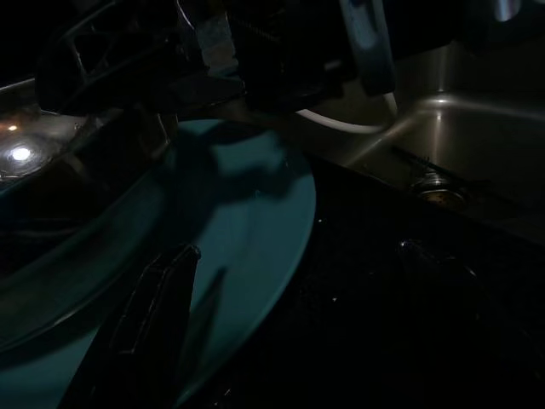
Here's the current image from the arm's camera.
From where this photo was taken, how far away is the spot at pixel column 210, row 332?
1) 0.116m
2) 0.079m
1)
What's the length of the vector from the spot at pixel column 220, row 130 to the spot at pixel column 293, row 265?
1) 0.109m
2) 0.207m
1)
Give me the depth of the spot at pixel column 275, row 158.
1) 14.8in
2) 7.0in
2)
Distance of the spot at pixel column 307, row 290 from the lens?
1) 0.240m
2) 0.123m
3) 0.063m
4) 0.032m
2)
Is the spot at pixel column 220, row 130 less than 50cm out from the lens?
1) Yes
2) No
1)
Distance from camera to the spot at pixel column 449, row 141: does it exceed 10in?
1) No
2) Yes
2)
